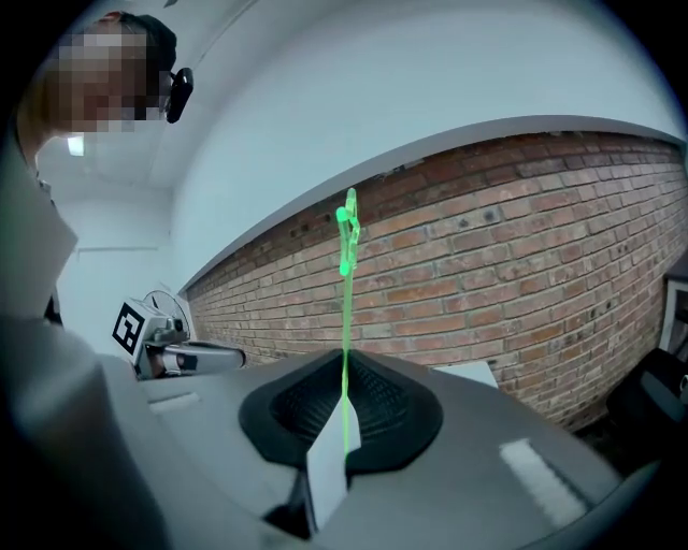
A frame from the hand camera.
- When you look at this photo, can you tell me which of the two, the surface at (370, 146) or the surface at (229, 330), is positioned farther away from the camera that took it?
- the surface at (229, 330)
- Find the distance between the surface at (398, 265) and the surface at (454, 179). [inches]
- 13.2 in
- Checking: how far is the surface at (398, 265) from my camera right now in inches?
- 20.4 in
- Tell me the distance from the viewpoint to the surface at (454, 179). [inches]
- 16.4 in
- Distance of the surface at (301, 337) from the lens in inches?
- 28.9 in
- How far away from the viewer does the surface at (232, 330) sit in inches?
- 42.2 in
